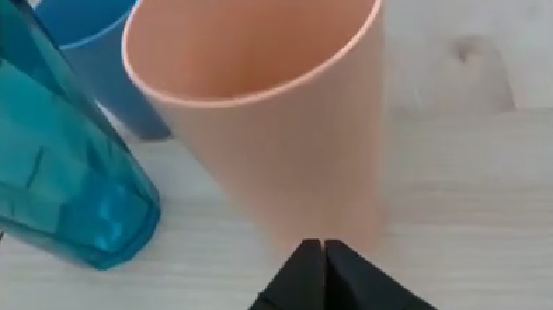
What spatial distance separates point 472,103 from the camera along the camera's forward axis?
0.991 ft

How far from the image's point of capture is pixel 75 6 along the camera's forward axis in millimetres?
315

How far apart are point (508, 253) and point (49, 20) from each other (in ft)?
1.006

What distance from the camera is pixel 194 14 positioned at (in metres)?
0.161

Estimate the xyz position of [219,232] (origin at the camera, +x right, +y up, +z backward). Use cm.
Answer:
(-3.0, -4.2, -24.2)

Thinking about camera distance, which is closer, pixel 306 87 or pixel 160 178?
pixel 306 87

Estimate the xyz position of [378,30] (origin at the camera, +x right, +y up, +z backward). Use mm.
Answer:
(27, 32, -120)

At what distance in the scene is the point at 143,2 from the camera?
0.469 ft

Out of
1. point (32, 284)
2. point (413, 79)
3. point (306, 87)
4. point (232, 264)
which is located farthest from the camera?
point (413, 79)

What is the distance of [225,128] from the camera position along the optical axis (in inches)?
4.70

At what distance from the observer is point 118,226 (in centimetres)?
22.8

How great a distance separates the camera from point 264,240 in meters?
0.233

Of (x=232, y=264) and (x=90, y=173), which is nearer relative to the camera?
(x=90, y=173)

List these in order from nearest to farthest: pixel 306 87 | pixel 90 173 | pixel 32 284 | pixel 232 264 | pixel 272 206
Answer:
1. pixel 306 87
2. pixel 272 206
3. pixel 90 173
4. pixel 232 264
5. pixel 32 284

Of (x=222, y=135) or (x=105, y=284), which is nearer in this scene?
(x=222, y=135)

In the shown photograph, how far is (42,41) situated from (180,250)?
122 millimetres

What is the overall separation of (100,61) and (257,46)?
0.138 m

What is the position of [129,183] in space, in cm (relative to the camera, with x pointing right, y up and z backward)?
(-7.4, -1.4, -22.9)

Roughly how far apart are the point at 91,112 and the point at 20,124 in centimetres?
4.0

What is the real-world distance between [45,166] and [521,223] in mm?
207

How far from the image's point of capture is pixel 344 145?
0.138 meters

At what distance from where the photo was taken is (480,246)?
0.669 feet
